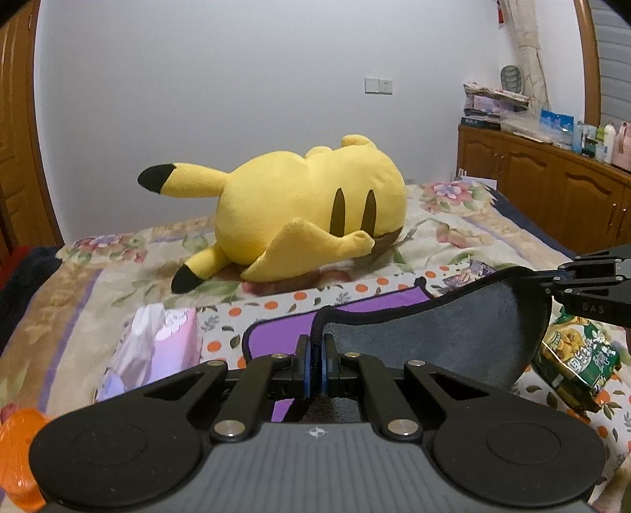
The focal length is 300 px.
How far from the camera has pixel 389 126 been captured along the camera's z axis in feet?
4.932

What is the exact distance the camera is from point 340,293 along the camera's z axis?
0.464 meters

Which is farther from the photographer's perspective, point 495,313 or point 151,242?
point 151,242

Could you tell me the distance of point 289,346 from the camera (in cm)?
36.2

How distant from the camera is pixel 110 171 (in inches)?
47.78

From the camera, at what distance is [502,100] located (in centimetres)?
125.1

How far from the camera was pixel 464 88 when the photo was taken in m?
1.442

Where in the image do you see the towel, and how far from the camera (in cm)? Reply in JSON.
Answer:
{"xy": [454, 328], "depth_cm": 19.6}

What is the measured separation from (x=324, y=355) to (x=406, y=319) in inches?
3.59

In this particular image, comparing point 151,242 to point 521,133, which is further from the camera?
point 521,133

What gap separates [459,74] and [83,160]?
2291 millimetres

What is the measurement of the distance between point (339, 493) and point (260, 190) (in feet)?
1.579

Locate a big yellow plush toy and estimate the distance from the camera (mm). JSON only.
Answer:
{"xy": [312, 205], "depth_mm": 502}

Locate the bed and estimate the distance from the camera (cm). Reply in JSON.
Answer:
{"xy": [454, 221], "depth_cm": 75.0}

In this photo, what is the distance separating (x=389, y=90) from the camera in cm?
139.5

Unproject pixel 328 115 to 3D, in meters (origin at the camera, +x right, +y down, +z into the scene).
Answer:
(0.052, -0.840, 1.403)

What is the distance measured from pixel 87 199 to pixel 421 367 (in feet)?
5.949

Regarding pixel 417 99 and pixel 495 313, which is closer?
pixel 495 313

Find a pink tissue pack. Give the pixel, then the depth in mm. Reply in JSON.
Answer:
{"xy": [158, 347], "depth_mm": 279}

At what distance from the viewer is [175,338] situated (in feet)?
0.975

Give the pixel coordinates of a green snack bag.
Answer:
[576, 355]

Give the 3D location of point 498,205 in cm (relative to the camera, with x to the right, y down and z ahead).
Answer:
(60.6, -23.0, 84.0)
